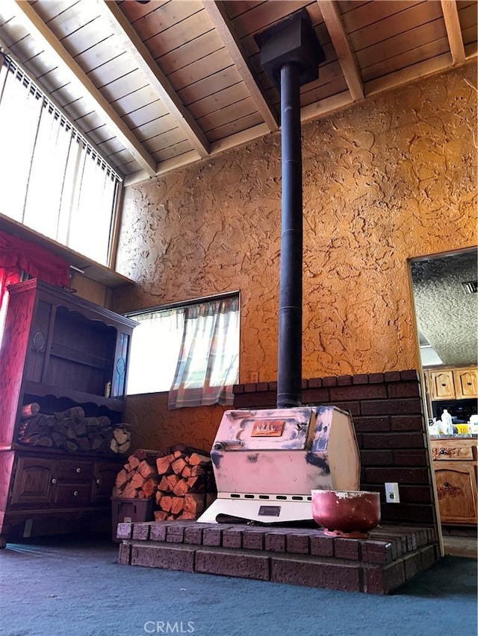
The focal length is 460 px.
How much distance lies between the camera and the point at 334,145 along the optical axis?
3.65 m

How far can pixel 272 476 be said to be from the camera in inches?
86.4

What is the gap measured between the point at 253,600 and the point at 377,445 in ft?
4.86

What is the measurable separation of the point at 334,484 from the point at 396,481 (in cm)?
73

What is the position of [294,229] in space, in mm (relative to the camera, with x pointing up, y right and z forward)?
(560, 351, 2879)

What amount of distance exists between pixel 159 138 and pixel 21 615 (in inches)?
157

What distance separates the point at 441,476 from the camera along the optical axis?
12.7 ft

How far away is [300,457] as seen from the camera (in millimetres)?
2117

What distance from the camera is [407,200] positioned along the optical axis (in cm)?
320

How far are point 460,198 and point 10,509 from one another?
132 inches

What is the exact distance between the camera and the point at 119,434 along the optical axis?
11.5 feet

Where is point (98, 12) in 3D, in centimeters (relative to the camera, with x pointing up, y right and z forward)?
(229, -105, 342)

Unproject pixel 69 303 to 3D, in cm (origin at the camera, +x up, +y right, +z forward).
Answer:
(11, -127, 340)

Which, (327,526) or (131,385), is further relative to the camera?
(131,385)

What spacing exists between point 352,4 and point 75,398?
3.42m

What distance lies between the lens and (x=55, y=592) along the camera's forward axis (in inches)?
62.0

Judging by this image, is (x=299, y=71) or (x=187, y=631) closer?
(x=187, y=631)

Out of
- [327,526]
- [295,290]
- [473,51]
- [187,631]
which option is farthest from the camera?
[473,51]

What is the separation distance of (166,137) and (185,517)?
3.33m

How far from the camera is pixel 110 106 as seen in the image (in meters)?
4.05

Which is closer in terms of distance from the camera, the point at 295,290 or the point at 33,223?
the point at 295,290

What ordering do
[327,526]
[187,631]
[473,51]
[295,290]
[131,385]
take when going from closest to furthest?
[187,631], [327,526], [295,290], [473,51], [131,385]

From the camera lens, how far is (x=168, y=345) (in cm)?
397
